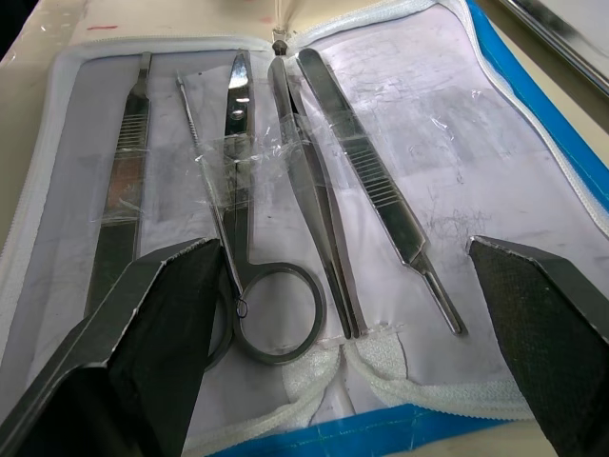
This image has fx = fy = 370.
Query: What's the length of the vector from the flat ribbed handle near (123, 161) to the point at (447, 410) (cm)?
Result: About 11.6 centimeters.
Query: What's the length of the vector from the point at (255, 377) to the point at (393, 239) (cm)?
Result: About 5.0 centimeters.
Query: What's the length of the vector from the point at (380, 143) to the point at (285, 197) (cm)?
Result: About 3.6 centimeters.
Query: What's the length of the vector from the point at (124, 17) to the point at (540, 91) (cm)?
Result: About 18.8 centimeters.
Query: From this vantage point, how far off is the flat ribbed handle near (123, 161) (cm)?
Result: About 12.2 centimeters.
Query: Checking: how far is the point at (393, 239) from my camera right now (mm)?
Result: About 102 millimeters.
